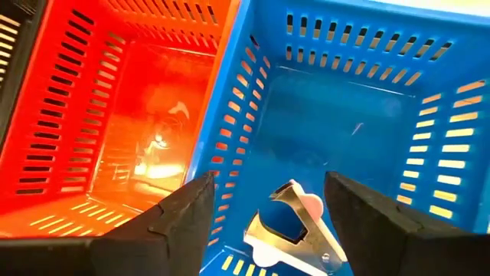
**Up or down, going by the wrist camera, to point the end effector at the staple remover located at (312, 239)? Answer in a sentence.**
The answer is down.

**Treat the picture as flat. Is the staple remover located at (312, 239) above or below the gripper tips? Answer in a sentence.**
The staple remover located at (312, 239) appears below the gripper tips in the picture.

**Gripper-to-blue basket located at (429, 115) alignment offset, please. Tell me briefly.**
About 3.4 inches to the right and 0.8 inches up.

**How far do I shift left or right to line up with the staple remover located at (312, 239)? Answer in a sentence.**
It's 0.9 inches to the right.

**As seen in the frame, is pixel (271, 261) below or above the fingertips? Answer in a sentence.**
Pixel (271, 261) appears below the fingertips in the frame.

